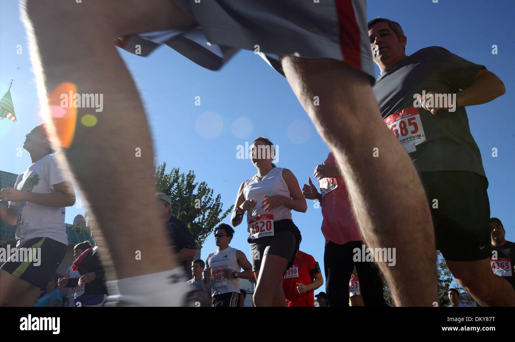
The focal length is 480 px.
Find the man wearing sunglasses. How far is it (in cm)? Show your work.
Location: (226, 269)
Edge pixels: (224, 223), (226, 305)
Size in pixels = sqrt((226 - 224)**2 + (305 - 223)**2) = 82 px
Real size ~ 85.0 cm
Distance = focal length * real size / size in pixels = 480 * 85.0 / 82 = 497.6 cm
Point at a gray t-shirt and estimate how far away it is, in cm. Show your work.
Location: (426, 126)
Edge pixels: (410, 55), (451, 169)
Size in pixels = sqrt((451 - 410)**2 + (169 - 55)**2) = 121 px
Real size ~ 55.7 cm
Distance = focal length * real size / size in pixels = 480 * 55.7 / 121 = 221.0 cm
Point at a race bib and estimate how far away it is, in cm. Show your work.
Location: (407, 127)
Edge pixels: (398, 111), (416, 150)
Size in pixels = sqrt((416 - 398)**2 + (150 - 111)**2) = 43 px
Real size ~ 19.2 cm
Distance = focal length * real size / size in pixels = 480 * 19.2 / 43 = 214.3 cm
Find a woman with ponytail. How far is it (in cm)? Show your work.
Location: (269, 222)
Edge pixels: (266, 138), (272, 305)
Size in pixels = sqrt((272 - 266)**2 + (305 - 138)**2) = 167 px
Real size ~ 111.9 cm
Distance = focal length * real size / size in pixels = 480 * 111.9 / 167 = 321.6 cm
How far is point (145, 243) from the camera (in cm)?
105.1
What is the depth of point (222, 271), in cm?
492.0
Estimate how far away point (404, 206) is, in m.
1.237
